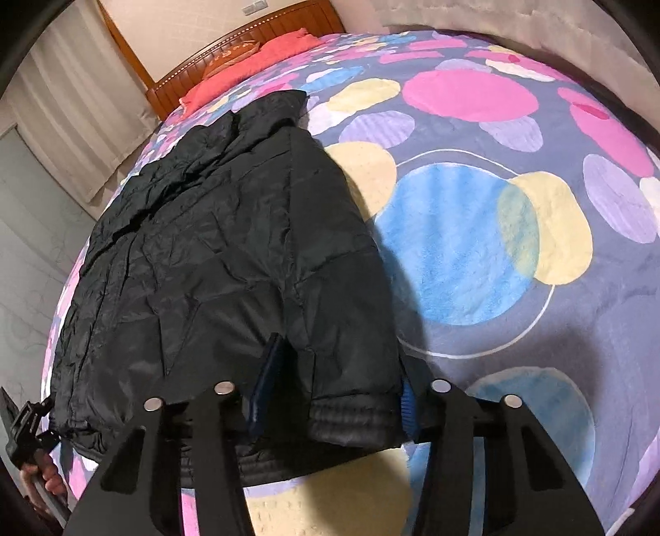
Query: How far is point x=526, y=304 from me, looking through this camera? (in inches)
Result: Its depth is about 4 inches.
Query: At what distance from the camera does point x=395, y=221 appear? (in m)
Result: Somewhere near 0.15 metres.
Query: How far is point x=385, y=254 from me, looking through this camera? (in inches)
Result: I'd say 5 inches.
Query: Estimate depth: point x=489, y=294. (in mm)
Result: Roughly 104 millimetres from the viewpoint.
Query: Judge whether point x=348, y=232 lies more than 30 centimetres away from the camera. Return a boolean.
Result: False
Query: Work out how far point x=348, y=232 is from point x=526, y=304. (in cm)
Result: Around 10 centimetres, point to point.
